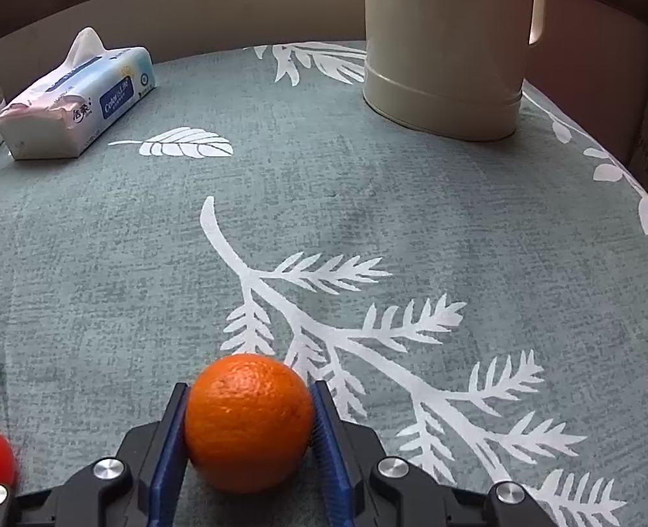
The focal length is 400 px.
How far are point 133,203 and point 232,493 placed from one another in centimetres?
16.0

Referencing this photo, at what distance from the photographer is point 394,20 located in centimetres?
22.4

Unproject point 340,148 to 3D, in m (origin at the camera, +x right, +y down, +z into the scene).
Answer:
(0.011, -0.067, 0.228)

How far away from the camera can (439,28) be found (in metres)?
0.209

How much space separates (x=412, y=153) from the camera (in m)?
0.228

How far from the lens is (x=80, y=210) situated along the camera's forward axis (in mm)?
196

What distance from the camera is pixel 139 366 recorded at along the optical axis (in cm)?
13.3

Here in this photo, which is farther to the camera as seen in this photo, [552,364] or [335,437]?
[552,364]

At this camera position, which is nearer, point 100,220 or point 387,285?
point 387,285

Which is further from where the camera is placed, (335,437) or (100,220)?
(100,220)

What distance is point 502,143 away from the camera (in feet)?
0.811

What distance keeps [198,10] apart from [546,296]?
0.485m

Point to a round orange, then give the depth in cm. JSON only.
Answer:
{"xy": [249, 431], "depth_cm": 8.8}

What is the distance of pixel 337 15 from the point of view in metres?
0.443

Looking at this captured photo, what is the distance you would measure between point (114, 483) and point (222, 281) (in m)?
0.104

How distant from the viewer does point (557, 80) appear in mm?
532

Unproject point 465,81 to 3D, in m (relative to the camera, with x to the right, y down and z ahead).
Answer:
(0.096, -0.118, 0.228)

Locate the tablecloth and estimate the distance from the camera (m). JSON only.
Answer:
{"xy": [384, 201], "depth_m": 0.195}

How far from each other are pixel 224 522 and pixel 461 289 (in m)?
0.124
